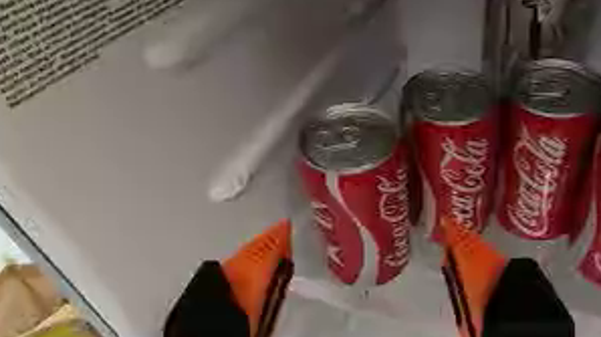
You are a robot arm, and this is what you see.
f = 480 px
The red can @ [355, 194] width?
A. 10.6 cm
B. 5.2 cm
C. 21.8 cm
B
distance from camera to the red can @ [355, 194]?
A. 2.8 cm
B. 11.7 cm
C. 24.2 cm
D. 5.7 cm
C
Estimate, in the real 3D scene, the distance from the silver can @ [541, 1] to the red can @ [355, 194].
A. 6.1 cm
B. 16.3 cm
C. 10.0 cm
B
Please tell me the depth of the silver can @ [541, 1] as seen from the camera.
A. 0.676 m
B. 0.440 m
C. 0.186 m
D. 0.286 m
D
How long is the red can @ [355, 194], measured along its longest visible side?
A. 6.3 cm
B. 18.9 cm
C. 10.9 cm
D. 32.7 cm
C
